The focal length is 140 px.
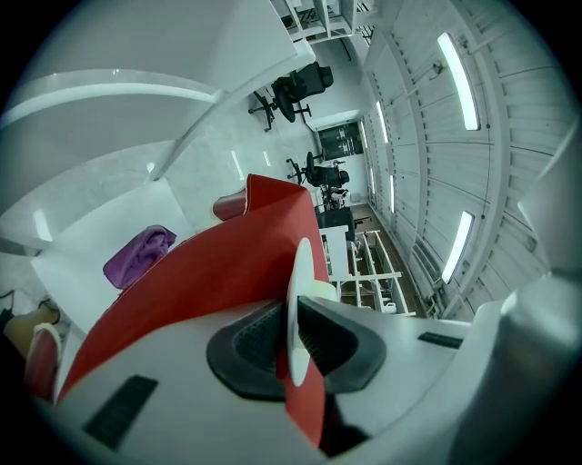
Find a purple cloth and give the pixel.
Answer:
(137,256)

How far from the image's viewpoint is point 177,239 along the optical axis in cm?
25.4

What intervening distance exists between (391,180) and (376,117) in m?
1.85

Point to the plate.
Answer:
(297,272)

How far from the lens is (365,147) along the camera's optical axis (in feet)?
10.68

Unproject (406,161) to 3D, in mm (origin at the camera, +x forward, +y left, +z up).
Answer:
(2314, -2605, 1595)

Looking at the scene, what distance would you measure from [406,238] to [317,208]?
2801 mm

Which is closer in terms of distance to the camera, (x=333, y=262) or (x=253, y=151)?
(x=333, y=262)

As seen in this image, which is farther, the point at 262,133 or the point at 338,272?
the point at 262,133

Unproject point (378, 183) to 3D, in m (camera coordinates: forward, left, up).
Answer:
(3.481, -2.617, 1.424)

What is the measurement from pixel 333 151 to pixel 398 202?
2.36 metres

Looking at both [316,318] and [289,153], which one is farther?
[289,153]

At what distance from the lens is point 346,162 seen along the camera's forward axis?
356.2 centimetres

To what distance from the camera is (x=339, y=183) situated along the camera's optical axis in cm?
210.3

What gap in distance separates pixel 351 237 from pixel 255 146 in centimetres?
140.3

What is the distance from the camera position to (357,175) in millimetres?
3662

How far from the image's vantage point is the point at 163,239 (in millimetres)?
204

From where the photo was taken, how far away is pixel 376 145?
315.2cm

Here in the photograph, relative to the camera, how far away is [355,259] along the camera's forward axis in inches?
106.58
